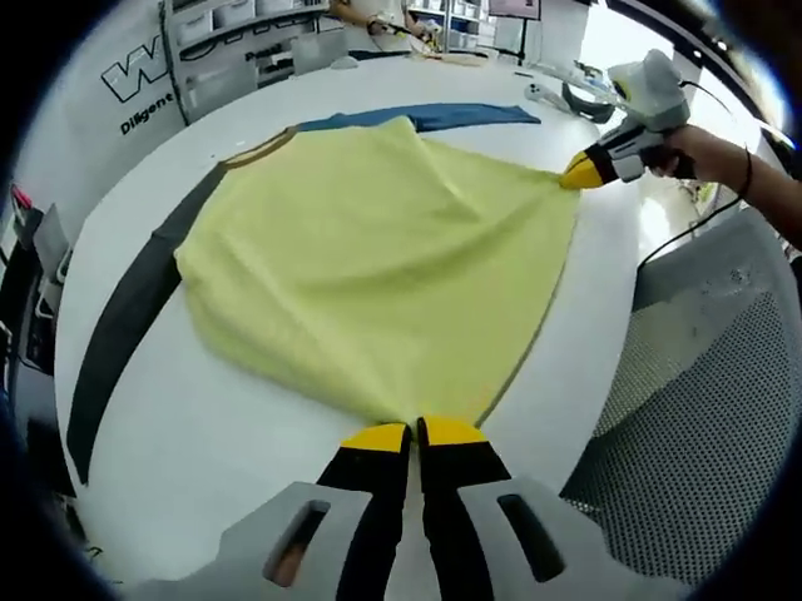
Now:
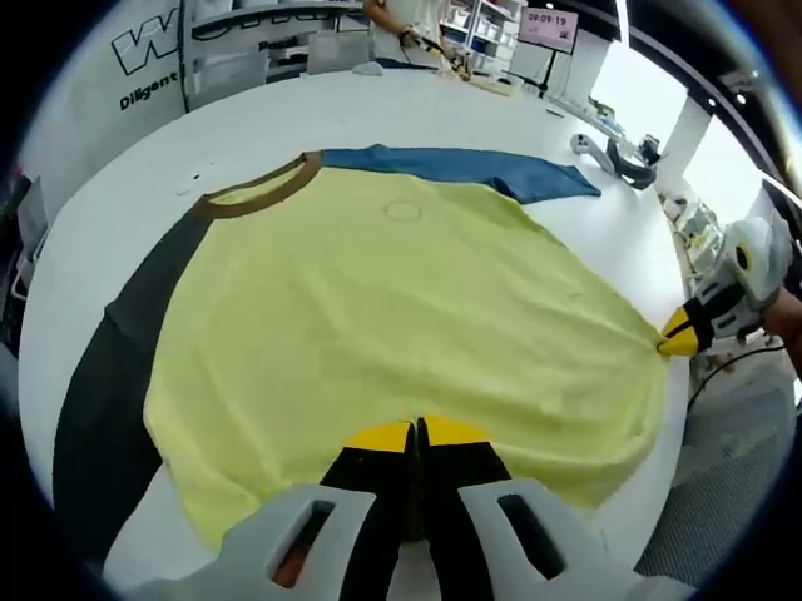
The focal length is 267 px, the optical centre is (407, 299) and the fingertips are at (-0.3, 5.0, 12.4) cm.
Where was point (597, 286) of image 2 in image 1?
[499, 165]
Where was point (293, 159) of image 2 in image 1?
[279, 133]
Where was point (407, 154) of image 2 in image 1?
[360, 115]
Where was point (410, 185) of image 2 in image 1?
[355, 131]
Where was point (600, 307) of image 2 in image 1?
[504, 176]
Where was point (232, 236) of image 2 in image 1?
[239, 175]
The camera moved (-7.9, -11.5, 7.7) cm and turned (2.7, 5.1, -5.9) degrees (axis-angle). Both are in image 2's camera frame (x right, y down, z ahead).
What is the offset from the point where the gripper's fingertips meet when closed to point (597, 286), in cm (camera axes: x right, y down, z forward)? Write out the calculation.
Same point in image 1: (499, 165)
Lens distortion: too large to triangulate
Depth by eye ≈ 19.8 cm
Right of the camera ≈ 17.3 cm
Down from the camera ≈ -1.2 cm
From the fingertips = (right, down, depth) − fingertips = (17.3, -1.2, 19.8) − (-0.3, 5.0, 12.4) = (17.6, -6.2, 7.4) cm
Between the fingers? no
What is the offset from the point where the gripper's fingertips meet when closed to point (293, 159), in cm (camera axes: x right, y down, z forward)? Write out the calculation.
Same point in image 1: (279, 133)
Lens distortion: too large to triangulate
Depth by eye ≈ 24.3 cm
Right of the camera ≈ -12.4 cm
Down from the camera ≈ -15.3 cm
From the fingertips = (right, down, depth) − fingertips = (-12.4, -15.3, 24.3) − (-0.3, 5.0, 12.4) = (-12.1, -20.3, 11.9) cm
Between the fingers? no
